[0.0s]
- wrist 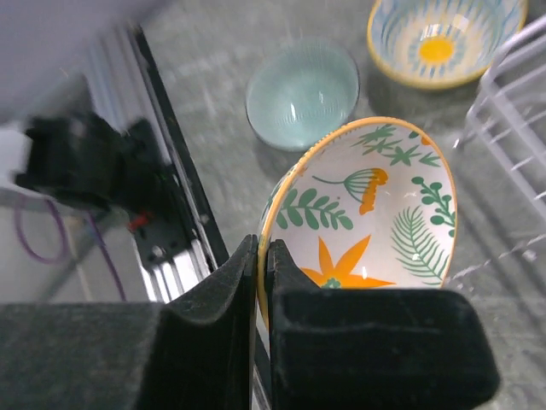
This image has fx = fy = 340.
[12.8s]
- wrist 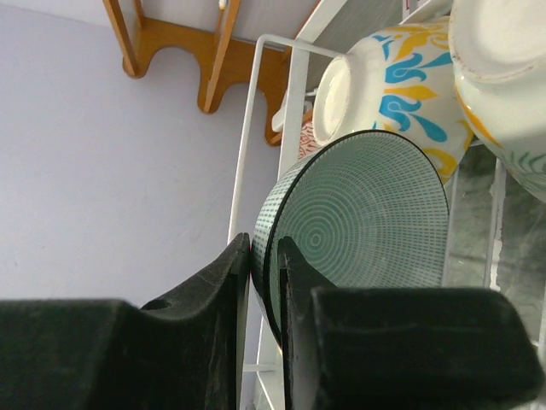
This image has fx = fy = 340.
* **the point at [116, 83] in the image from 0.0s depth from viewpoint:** 19.5 inches.
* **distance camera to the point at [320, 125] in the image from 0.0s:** 13.7 inches.
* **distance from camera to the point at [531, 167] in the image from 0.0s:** 11.4 inches.
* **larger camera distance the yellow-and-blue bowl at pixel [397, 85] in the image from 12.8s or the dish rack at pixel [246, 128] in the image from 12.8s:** The dish rack.
